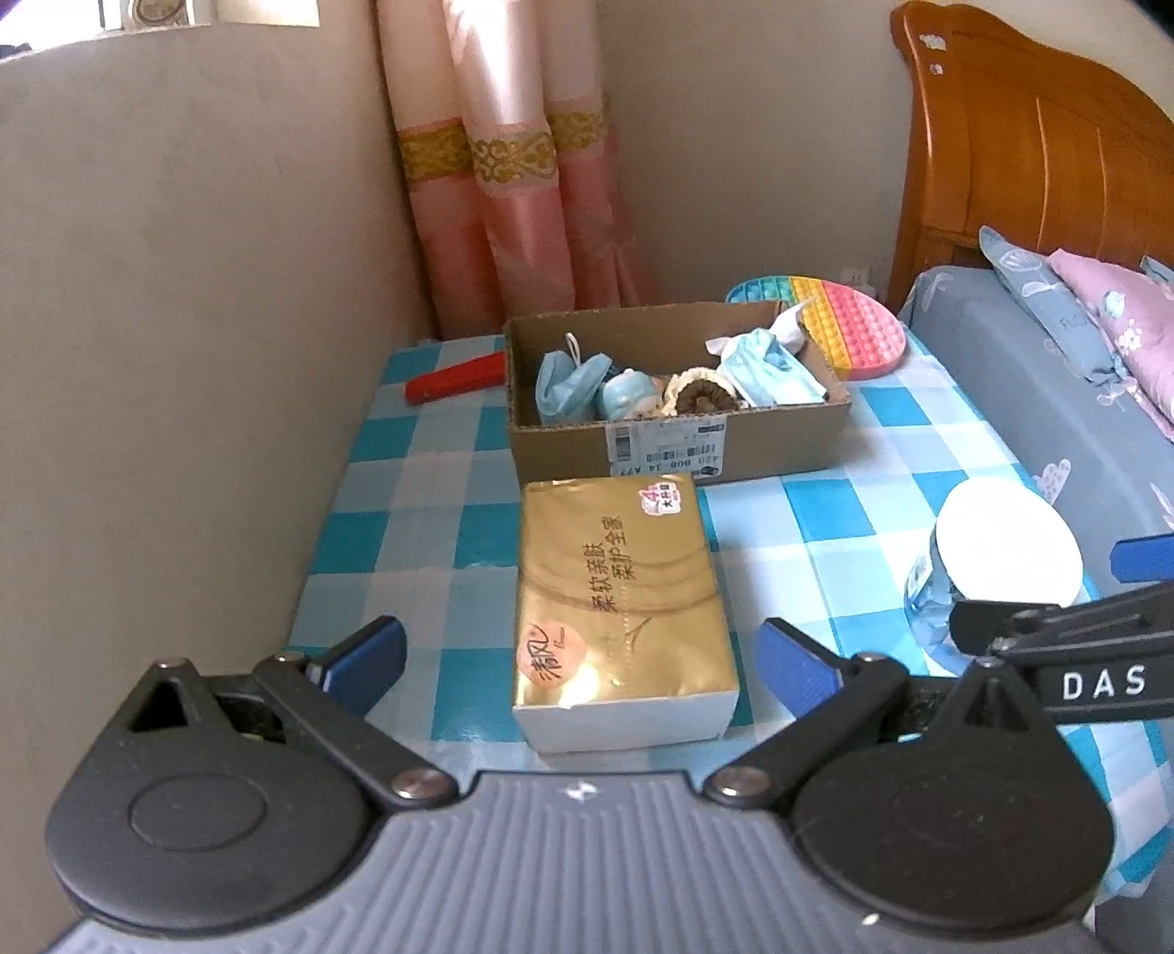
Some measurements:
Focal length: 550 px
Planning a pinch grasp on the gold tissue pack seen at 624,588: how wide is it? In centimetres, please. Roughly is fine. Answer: It measures about 9cm.
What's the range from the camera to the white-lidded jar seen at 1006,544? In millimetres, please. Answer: About 224mm from the camera.
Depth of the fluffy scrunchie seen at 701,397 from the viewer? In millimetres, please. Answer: Its depth is about 379mm.
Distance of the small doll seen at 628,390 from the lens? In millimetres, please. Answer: About 373mm from the camera.
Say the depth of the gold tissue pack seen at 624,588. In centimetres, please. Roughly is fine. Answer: Around 24cm.
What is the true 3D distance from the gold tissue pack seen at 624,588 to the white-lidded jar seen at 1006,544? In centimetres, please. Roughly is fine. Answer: About 21cm apart.
